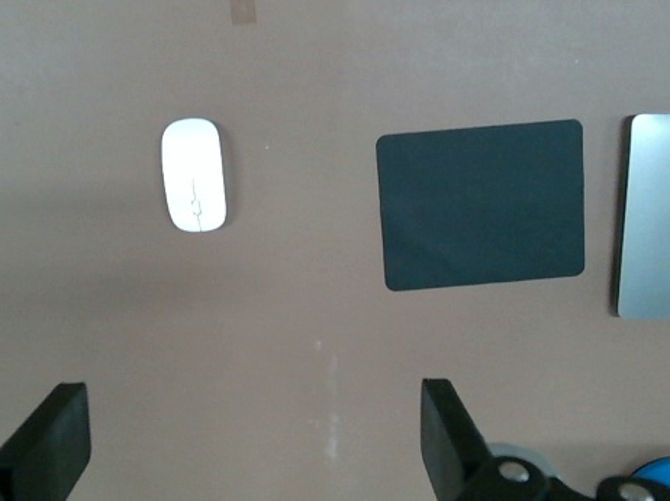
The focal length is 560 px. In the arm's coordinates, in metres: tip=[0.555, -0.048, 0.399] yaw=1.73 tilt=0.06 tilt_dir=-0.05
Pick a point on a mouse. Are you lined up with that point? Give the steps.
Mouse: pixel (193, 168)
Going straight down, the gripper lands at: (288, 180)
Error right in the image ~ -0.094 m
Error up in the image ~ 0.015 m
Image right, in the arm's axes = (cos(yaw), sin(yaw)) = (cos(1.73), sin(1.73)) = (-0.159, 0.987)
Image up, in the arm's axes = (-sin(yaw), cos(yaw)) = (-0.987, -0.159)
Move = error right * image right + error up * image up = -0.094 * (-0.159, 0.987) + 0.015 * (-0.987, -0.159) = (0.000, -0.095) m
Goal = tip + move = (0.555, -0.048) + (0.000, -0.095) = (0.555, -0.143) m
Distance to move = sqrt(0.000**2 + (-0.095)**2) = 0.095 m
Lined up (within 0.02 m)? 0.095 >= 0.02, so no
